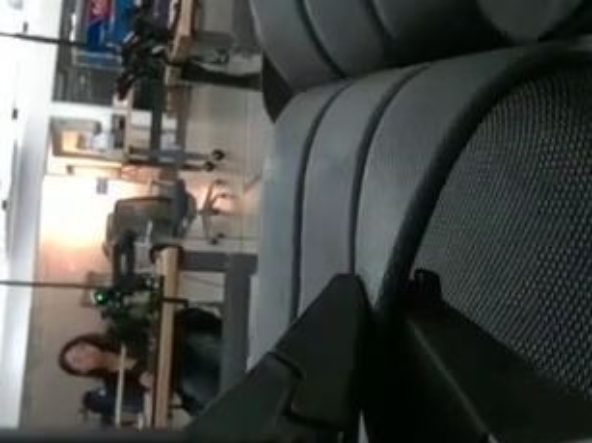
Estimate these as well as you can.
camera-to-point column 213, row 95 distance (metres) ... 3.9
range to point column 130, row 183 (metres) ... 3.7
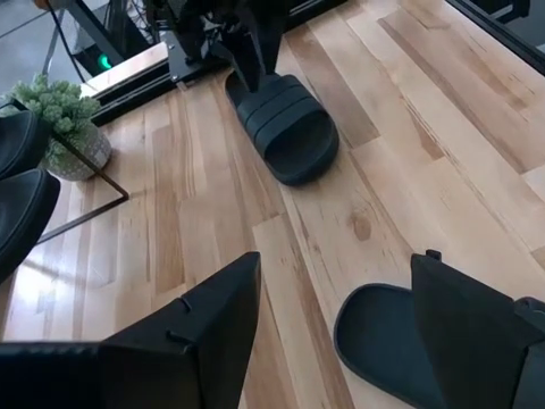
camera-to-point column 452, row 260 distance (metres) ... 0.3
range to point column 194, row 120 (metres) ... 0.6
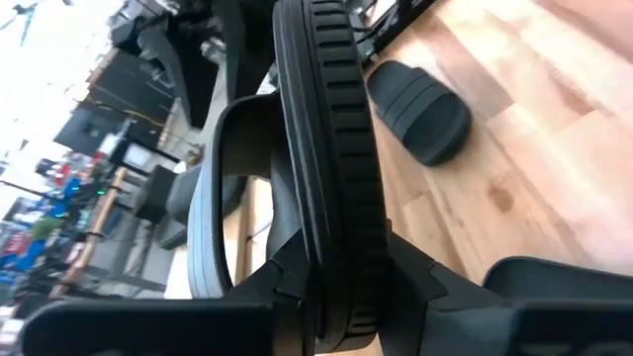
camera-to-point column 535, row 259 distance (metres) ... 0.3
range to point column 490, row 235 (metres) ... 0.3
